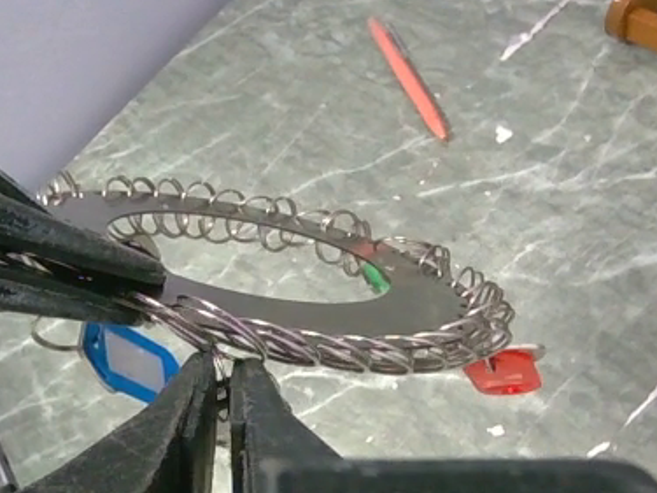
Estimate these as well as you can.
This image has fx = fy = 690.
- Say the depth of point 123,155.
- 62.9 centimeters
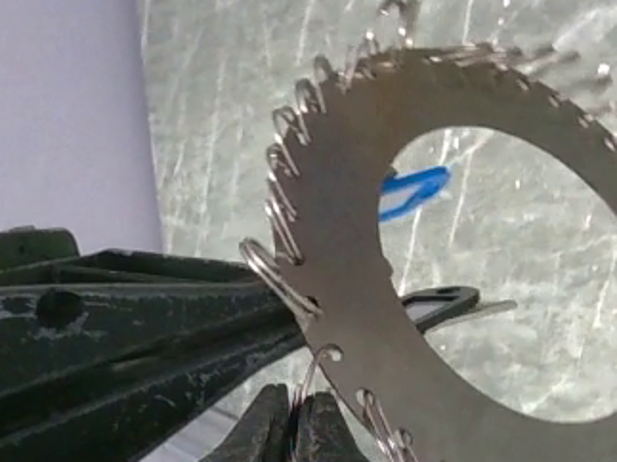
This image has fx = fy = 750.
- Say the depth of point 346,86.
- 18.1 centimeters
